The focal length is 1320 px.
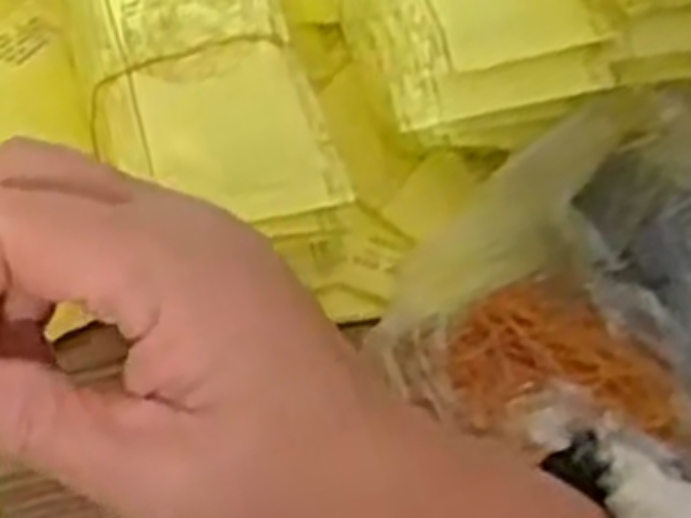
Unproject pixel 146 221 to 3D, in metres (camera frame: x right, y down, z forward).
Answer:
(-0.044, -0.008, 0.288)

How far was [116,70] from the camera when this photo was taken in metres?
0.529

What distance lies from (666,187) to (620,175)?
1.06 inches

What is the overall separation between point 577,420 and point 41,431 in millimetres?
271

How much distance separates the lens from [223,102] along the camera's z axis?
51.9 cm

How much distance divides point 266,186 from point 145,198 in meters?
0.214

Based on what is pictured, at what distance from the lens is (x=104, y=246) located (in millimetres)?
279

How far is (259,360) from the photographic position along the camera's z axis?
277mm

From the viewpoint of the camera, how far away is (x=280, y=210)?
51.0 centimetres

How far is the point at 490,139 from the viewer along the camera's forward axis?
0.651 m

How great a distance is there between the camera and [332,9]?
664mm

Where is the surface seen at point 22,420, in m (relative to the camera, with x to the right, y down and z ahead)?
(-0.070, 0.035, 0.277)

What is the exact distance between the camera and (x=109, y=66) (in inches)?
20.91

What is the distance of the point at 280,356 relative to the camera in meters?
0.280

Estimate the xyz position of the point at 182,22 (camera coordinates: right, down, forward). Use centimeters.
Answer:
(-6.7, -9.5, 53.7)
